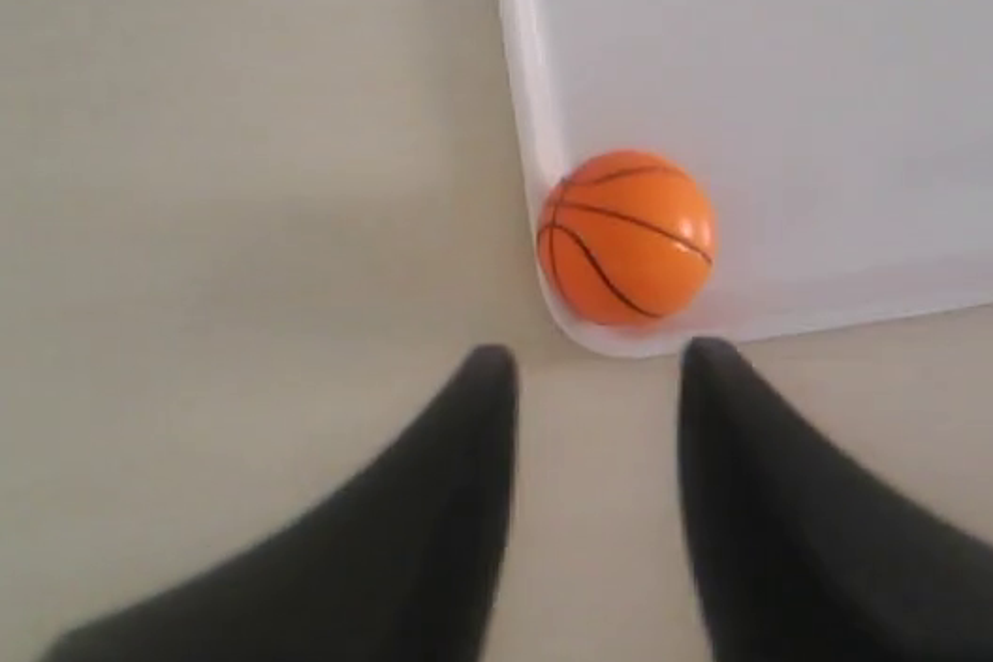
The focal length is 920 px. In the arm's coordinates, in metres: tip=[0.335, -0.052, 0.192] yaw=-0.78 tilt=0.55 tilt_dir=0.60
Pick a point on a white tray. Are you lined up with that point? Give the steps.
White tray: pixel (903, 40)
Where the gripper would land: (533, 403)
Error right in the picture ≈ 0.146 m
Error up in the picture ≈ 0.141 m
Picture right, in the arm's axes = (cos(yaw), sin(yaw)) = (cos(-0.78), sin(-0.78)) = (0.711, -0.703)
Picture up, in the arm's axes = (-sin(yaw), cos(yaw)) = (0.703, 0.711)
Move = error right × picture right + error up × picture up = 0.146 × (0.711, -0.703) + 0.141 × (0.703, 0.711) = (0.203, -0.002) m
New position = tip + move = (0.335, -0.052) + (0.203, -0.002) = (0.538, -0.054) m
Length of the move = √(0.203² + (-0.002)²) = 0.203 m
Lined up (within 0.02 m)? 0.203 ≥ 0.02, so no
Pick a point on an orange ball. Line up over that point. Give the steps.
Orange ball: pixel (627, 237)
Where the gripper would land: (533, 403)
Error right in the picture ≈ 0.026 m
Error up in the picture ≈ 0.051 m
Picture right, in the arm's axes = (cos(yaw), sin(yaw)) = (cos(-0.78), sin(-0.78)) = (0.711, -0.703)
Picture up, in the arm's axes = (-sin(yaw), cos(yaw)) = (0.703, 0.711)
Move = error right × picture right + error up × picture up = 0.026 × (0.711, -0.703) + 0.051 × (0.703, 0.711) = (0.054, 0.018) m
New position = tip + move = (0.335, -0.052) + (0.054, 0.018) = (0.389, -0.034) m
Length of the move = √(0.054² + 0.018²) = 0.057 m
Lined up before the move (within 0.02 m)? 0.057 ≥ 0.02, so no
